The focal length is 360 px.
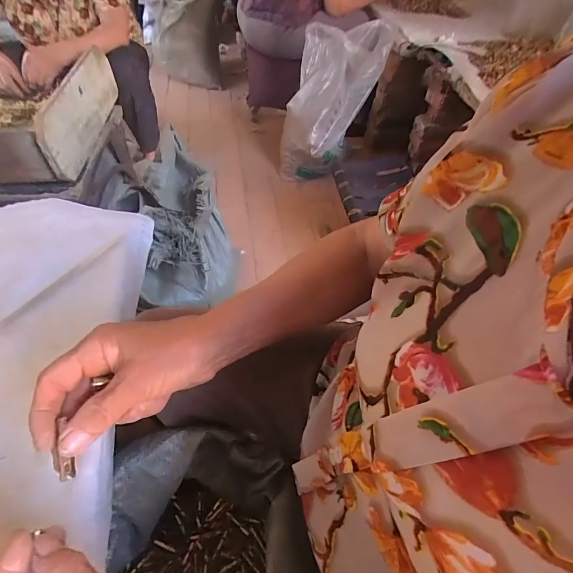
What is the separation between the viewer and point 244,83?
7.104 ft

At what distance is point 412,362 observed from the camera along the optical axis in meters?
0.217

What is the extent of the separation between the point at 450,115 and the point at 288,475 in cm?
141.5

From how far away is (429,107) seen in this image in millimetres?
1355

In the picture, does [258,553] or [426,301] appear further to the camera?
[258,553]

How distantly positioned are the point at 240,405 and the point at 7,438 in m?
0.227

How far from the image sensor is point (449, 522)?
174 millimetres

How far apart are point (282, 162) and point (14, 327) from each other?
1.319 meters

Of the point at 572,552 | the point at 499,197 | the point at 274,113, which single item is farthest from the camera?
the point at 274,113

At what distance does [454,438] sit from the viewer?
0.180 m

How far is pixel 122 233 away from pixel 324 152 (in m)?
1.089

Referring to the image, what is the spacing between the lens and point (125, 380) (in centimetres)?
24.8

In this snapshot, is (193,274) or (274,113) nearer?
(193,274)

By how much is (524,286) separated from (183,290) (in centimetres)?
76.0

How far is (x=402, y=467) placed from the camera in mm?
199

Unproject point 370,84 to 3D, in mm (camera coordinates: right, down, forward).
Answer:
(328, -788, 1423)

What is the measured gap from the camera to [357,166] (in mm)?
1174

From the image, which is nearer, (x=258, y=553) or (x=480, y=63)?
(x=258, y=553)

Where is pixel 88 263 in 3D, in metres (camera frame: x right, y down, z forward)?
(-0.256, -0.030, 0.469)

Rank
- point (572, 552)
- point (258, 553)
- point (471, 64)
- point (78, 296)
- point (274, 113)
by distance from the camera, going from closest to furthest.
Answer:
point (572, 552)
point (78, 296)
point (258, 553)
point (471, 64)
point (274, 113)

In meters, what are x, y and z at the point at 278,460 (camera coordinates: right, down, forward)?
(-0.010, 0.210, 0.439)

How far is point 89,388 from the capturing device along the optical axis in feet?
0.870

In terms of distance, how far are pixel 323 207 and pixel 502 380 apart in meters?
1.324
